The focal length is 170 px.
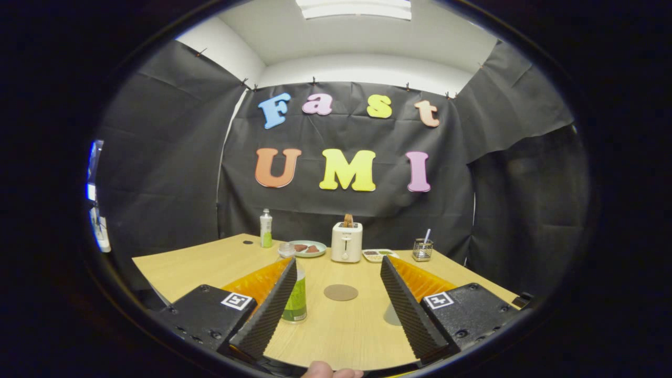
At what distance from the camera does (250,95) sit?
3.388 feet

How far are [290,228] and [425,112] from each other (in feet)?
4.310

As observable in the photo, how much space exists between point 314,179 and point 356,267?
63.1cm

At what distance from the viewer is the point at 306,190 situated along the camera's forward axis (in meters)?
0.994

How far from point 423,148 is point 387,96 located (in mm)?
526

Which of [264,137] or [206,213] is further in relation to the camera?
[264,137]

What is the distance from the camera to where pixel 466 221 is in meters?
0.920

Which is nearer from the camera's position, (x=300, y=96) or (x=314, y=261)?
(x=314, y=261)

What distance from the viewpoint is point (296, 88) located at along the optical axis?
1071 millimetres

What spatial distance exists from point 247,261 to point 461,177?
52.78 inches

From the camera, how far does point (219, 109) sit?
802 millimetres

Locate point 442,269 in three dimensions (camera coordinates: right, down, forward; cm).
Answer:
(38.4, 33.3, 48.4)

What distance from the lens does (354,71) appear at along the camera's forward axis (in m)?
1.094

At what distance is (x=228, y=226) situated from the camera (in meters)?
0.924

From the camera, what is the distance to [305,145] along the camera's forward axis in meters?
1.028

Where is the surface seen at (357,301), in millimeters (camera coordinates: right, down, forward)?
(42, 309, 331)

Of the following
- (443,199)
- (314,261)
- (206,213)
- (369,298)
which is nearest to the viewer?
(369,298)

